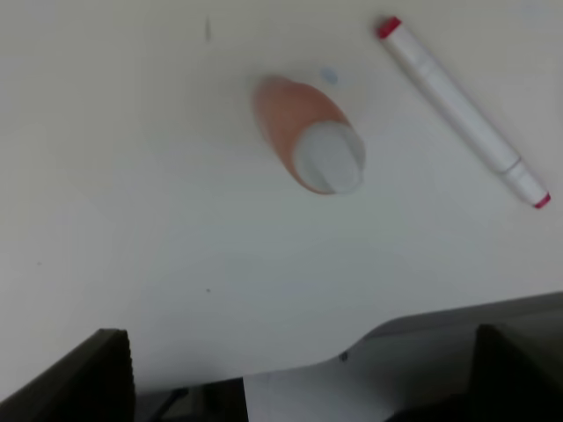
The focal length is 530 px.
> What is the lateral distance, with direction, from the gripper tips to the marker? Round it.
9 centimetres right
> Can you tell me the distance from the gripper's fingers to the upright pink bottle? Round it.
15 centimetres
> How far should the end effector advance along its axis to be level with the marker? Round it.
17 centimetres
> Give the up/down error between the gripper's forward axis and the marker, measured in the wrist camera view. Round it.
2 centimetres up
